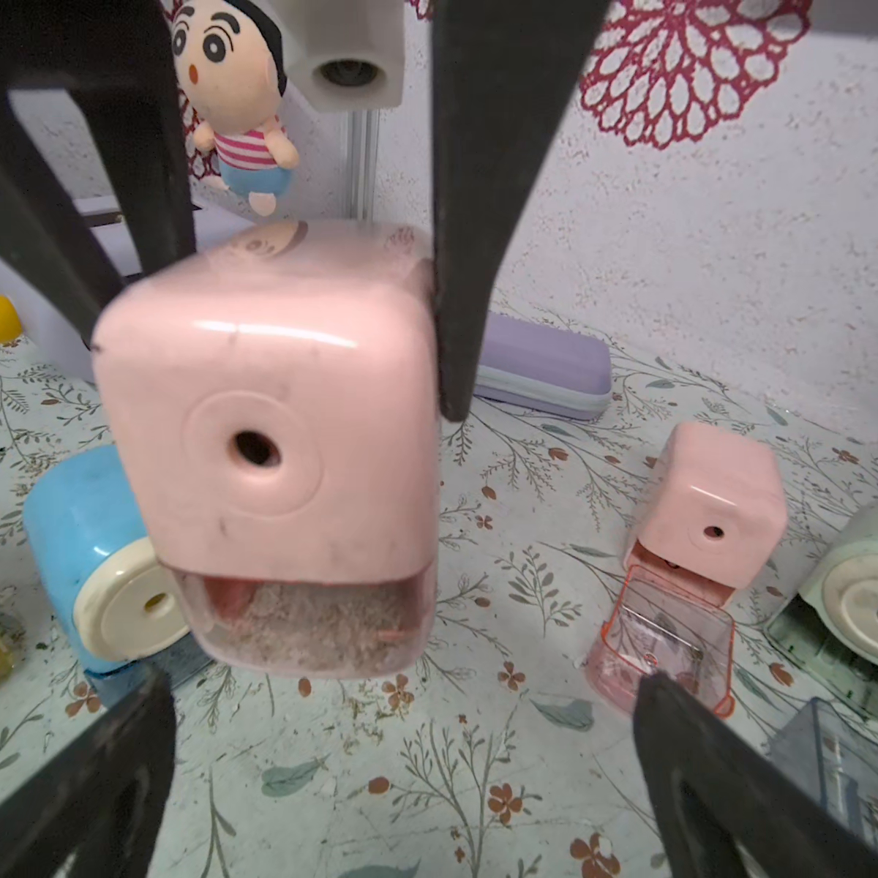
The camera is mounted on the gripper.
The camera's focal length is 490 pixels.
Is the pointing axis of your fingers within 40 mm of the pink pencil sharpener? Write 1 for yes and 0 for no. 0
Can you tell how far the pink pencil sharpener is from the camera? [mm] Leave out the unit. 73
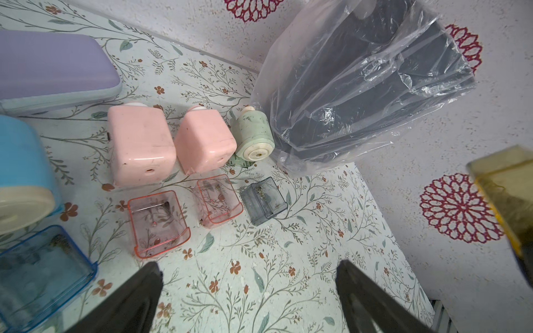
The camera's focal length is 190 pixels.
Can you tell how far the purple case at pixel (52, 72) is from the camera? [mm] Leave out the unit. 194
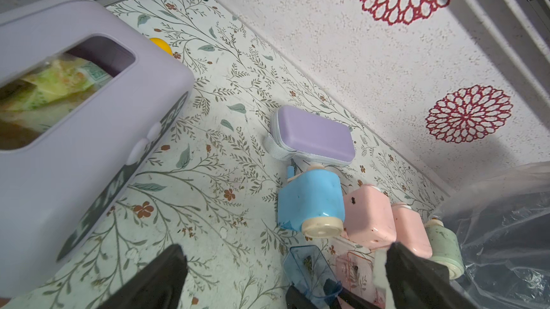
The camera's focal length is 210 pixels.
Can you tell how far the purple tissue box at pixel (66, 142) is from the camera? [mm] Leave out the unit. 121
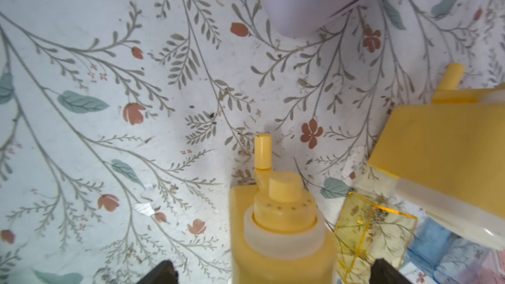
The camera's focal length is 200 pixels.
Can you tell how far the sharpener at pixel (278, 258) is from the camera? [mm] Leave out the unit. 75
